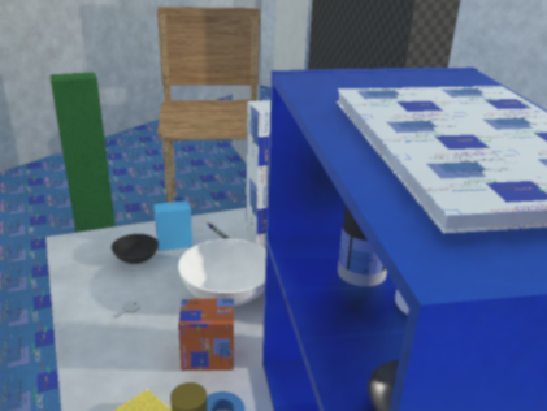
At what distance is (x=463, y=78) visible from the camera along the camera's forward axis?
632 mm

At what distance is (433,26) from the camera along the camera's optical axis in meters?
1.58

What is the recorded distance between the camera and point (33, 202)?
2.71 metres

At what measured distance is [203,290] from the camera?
0.89 meters

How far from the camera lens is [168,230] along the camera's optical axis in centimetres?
107.0

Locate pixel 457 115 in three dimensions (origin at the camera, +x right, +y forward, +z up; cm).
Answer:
(15.2, 48.9, 7.4)

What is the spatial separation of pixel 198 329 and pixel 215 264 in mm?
248

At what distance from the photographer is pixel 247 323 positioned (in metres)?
0.91

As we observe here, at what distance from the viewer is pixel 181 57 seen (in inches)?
99.82

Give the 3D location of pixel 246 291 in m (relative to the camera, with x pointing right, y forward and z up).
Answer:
(-0.042, 0.891, -0.133)

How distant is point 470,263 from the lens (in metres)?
0.31

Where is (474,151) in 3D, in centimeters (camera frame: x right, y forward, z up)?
(14.3, 41.9, 3.8)

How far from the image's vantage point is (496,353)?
0.989ft

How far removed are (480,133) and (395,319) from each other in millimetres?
222
